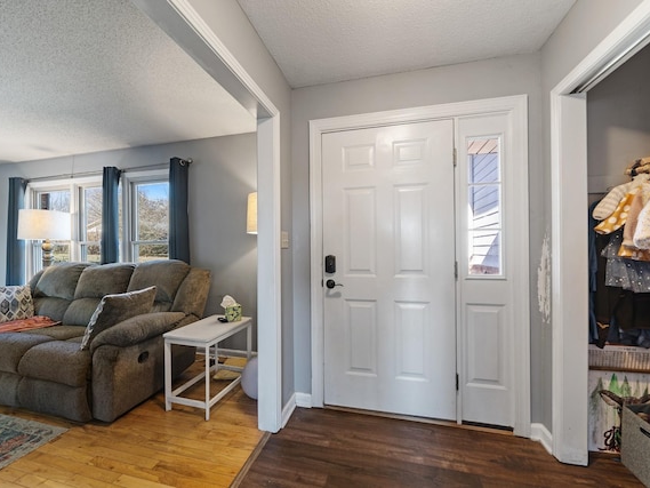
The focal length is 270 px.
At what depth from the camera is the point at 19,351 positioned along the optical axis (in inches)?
76.3

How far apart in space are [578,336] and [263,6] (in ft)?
7.77

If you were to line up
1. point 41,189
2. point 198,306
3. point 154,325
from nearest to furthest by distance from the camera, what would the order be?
point 154,325
point 198,306
point 41,189

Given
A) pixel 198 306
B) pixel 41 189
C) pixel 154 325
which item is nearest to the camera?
pixel 154 325

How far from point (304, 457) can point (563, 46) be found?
2.63 m

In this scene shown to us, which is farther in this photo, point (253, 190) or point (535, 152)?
point (253, 190)

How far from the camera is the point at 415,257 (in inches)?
71.6

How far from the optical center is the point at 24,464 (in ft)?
4.92

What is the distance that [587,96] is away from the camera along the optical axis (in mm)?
1560

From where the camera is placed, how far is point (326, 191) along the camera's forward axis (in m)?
1.96

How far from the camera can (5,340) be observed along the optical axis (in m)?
2.03

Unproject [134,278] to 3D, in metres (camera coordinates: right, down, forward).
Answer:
(-1.88, 0.34, 2.72)

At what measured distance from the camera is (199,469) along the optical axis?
1.44 metres

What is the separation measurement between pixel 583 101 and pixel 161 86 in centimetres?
278

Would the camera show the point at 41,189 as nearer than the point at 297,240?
No

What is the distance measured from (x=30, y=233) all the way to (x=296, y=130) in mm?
3440

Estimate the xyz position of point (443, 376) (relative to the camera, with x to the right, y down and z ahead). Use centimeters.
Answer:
(79, 88, 177)

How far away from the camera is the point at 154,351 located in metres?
2.12

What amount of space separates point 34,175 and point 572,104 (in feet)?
19.3

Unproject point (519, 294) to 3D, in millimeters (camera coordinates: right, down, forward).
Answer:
(1210, 312, 1645)

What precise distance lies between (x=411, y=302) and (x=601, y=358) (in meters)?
1.06

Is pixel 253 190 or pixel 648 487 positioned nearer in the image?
pixel 648 487

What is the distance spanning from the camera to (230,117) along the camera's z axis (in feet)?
8.65
